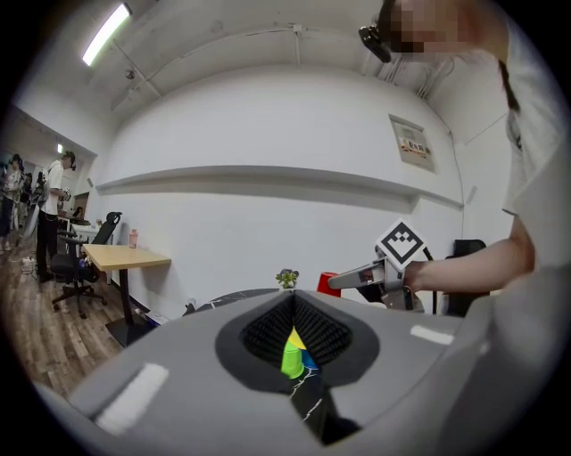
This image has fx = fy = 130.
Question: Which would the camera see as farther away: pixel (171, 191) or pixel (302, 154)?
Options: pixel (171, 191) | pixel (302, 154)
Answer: pixel (171, 191)

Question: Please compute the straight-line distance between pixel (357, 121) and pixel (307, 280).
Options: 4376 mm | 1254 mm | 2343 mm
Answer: 1254 mm

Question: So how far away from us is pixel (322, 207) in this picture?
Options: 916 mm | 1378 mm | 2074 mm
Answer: 916 mm

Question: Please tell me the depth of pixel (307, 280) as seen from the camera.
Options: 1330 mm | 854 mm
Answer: 854 mm

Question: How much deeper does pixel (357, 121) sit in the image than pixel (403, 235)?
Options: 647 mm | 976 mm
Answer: 647 mm

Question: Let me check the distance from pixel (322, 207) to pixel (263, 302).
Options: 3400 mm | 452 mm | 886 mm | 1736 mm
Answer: 886 mm

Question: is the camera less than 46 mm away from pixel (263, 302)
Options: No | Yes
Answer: No

